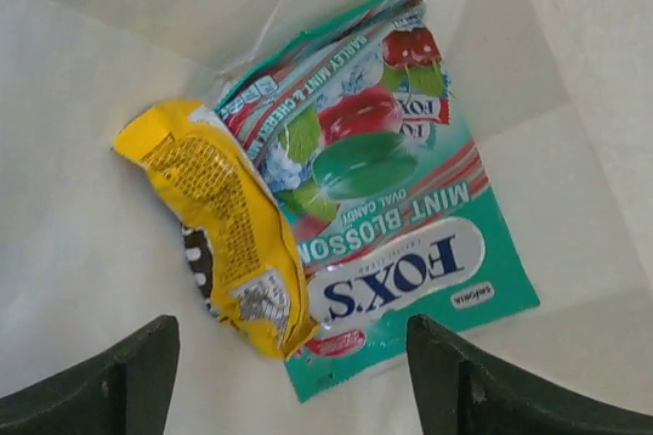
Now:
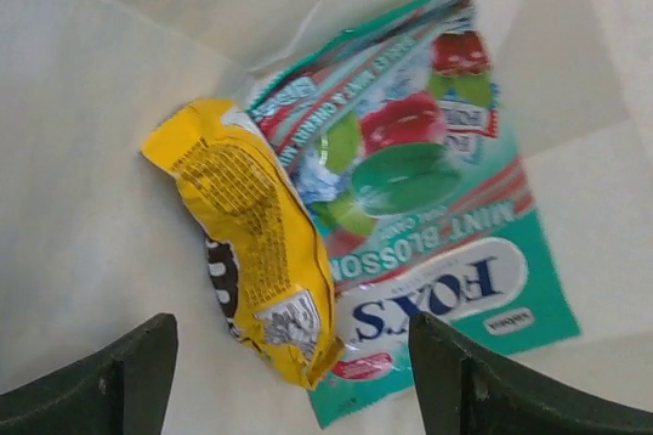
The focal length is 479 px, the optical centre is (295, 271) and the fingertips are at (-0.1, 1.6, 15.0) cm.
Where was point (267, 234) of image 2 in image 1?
[234, 217]
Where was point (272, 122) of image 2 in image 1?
[238, 118]
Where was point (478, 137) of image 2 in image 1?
[432, 125]
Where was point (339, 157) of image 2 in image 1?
[301, 148]
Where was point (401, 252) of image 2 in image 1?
[365, 233]
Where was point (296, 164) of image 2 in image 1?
[263, 157]
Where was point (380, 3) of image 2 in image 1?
[335, 5]
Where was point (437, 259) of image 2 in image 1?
[400, 239]
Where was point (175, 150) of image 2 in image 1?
[145, 144]
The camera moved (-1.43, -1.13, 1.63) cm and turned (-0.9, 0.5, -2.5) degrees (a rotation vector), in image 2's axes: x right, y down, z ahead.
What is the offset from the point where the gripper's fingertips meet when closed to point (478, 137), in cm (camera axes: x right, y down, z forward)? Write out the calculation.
Match in image 1: (432, 125)
Lens distortion: small
With the camera's turn undone = (432, 125) rotated by (0.9, -0.5, 2.5) degrees = (435, 123)
Parallax in x = 435 - 478 = -43 px
Pixels from centre = 435 - 295 = 140 px
Depth = (focal length * move right - pixels from centre * move ahead) / parallax = (479 * (-1.43) - 140 * 1.63) / (-43) = (-684.97 - 228.2) / (-43) = -913.17 / (-43) = 21.2 cm
Right of the camera = (x - centre x) * depth / focal length = (478 - 295) * 21.2 / 479 = 8.1 cm
Down from the camera = (y - centre y) * depth / focal length = (137 - 271) * 21.2 / 479 = -5.9 cm
Offset = (right, down, depth) - fingertips = (8.1, -5.9, 21.2) - (-0.1, 1.6, 15.0) = (8.2, -7.5, 6.2) cm
Would closing now pinch that exact spot? no
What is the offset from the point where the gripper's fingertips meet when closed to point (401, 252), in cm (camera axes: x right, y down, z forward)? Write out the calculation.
Match in image 1: (365, 233)
Lens distortion: small
With the camera's turn undone = (365, 233) rotated by (0.9, -0.5, 2.5) degrees = (363, 228)
Parallax in x = 363 - 401 = -38 px
Pixels from centre = 363 - 295 = 68 px
Depth = (focal length * move right - pixels from centre * move ahead) / parallax = (479 * (-1.43) - 68 * 1.63) / (-38) = (-684.97 - 110.84) / (-38) = -795.81 / (-38) = 20.9 cm
Right of the camera = (x - centre x) * depth / focal length = (401 - 295) * 20.9 / 479 = 4.6 cm
Down from the camera = (y - centre y) * depth / focal length = (252 - 271) * 20.9 / 479 = -0.8 cm
Offset = (right, down, depth) - fingertips = (4.6, -0.8, 20.9) - (-0.1, 1.6, 15.0) = (4.7, -2.4, 5.9) cm
Would closing now pinch that exact spot? no
